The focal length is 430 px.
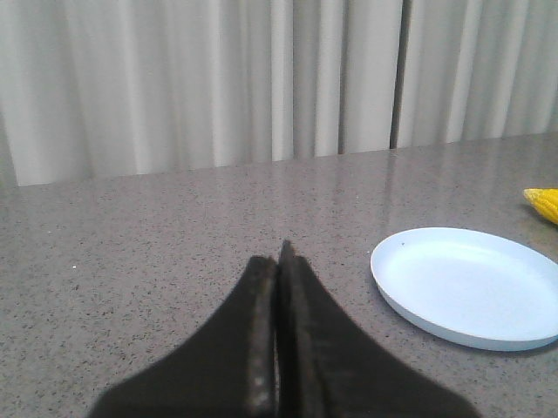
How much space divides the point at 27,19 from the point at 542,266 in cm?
72.7

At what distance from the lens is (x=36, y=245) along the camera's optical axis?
0.515 metres

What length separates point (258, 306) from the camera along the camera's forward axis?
0.294 feet

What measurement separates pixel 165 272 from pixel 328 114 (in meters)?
0.468

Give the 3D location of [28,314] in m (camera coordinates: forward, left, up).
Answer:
(0.395, 0.230, -0.115)

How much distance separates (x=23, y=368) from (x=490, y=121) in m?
0.917

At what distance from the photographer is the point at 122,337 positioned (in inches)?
14.38

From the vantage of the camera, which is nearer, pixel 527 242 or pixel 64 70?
pixel 527 242

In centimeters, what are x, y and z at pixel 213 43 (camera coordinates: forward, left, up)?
(69.8, 10.8, 23.9)

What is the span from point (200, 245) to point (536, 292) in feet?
1.164

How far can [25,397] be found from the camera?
30.8 cm

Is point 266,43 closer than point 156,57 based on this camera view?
No

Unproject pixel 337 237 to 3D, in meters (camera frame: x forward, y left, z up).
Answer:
(0.523, -0.071, -0.058)

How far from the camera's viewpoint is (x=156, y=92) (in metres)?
0.710

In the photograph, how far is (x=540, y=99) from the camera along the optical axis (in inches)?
36.80

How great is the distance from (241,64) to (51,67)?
0.295 meters

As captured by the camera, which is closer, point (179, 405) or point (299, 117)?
point (179, 405)

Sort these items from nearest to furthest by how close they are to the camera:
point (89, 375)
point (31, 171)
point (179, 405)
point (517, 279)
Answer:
point (179, 405) → point (89, 375) → point (517, 279) → point (31, 171)

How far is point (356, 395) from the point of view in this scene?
0.199ft

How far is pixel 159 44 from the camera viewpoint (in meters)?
0.691

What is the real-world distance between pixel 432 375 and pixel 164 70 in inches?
23.39

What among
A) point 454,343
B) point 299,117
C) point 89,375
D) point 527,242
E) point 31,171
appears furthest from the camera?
point 299,117

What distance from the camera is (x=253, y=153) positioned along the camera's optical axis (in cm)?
81.0
